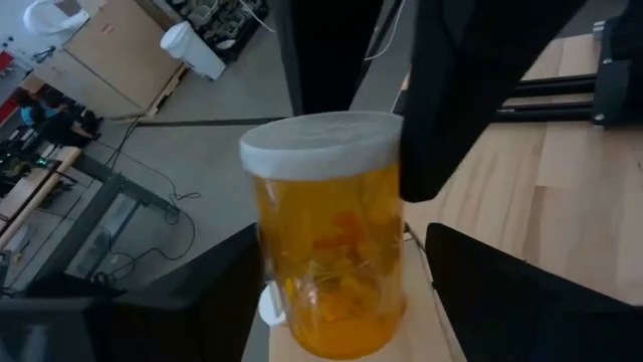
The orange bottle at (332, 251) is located 0.034 m from the end effector's fingertips.
